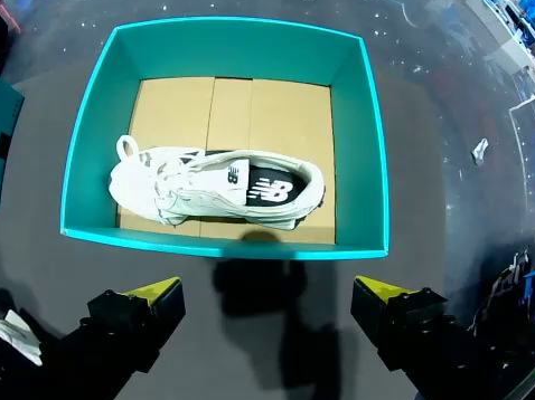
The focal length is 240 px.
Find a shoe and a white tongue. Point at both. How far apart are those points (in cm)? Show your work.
Shoe: at (167, 184), depth ≈ 25.9 cm
White tongue: at (230, 180), depth ≈ 25.4 cm
Gap in the image plane ≈ 7.6 cm
Depth gap = 25.9 - 25.4 = 0.5 cm
Distance = √(gap in the image plane² + depth gap²) = √(7.6² + 0.5²) = 7.6 cm
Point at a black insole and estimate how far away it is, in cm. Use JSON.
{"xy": [271, 188], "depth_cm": 30.7}
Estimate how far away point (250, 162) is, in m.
0.282
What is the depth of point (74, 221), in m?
0.211
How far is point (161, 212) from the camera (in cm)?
27.8
